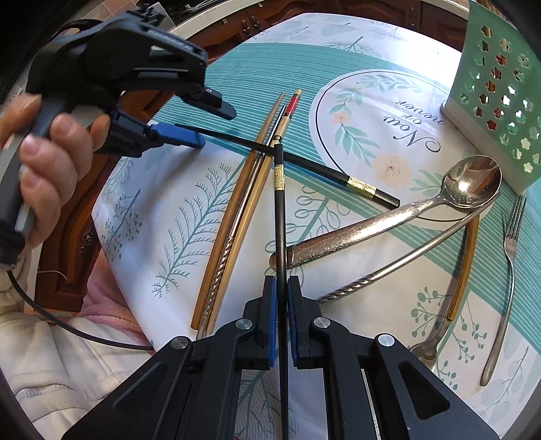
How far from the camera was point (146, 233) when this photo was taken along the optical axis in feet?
0.602

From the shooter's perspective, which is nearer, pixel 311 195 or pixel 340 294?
pixel 340 294

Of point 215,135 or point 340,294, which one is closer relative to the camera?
point 340,294

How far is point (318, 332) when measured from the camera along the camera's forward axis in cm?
7.5

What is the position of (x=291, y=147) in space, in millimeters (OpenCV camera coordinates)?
(11, -73, 166)

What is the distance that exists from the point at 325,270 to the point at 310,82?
20.4cm

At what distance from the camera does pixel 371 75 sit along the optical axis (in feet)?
0.566

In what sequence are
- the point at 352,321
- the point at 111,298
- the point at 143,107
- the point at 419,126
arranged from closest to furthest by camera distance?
the point at 352,321, the point at 419,126, the point at 111,298, the point at 143,107

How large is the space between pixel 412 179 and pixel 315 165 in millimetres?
78

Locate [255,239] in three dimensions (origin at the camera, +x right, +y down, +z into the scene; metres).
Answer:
(-0.017, 0.005, 0.150)

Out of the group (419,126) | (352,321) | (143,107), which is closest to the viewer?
(352,321)

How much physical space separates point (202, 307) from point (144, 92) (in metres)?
0.412

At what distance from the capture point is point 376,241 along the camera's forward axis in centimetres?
12.8

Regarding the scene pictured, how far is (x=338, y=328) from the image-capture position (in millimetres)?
75

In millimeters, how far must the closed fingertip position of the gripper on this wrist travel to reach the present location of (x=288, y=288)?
21

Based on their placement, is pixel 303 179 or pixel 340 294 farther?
pixel 303 179

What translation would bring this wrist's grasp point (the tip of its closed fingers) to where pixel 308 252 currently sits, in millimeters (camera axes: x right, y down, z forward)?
(18, -23, 6)

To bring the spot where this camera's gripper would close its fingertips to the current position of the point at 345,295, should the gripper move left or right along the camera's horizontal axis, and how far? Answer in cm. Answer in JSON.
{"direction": "right", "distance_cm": 4.2}

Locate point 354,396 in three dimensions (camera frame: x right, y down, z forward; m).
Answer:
(0.022, 0.047, 0.043)

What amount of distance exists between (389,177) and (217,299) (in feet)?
0.517

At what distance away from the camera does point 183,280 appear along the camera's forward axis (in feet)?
0.513

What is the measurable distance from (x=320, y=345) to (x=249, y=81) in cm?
28.4

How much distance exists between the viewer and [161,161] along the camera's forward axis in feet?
0.687

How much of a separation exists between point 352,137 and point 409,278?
0.393ft

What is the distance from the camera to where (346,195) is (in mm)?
142

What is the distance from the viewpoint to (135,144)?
0.149 meters

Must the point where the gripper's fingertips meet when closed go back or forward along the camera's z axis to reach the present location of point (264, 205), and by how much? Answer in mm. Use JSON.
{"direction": "forward", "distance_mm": 27}
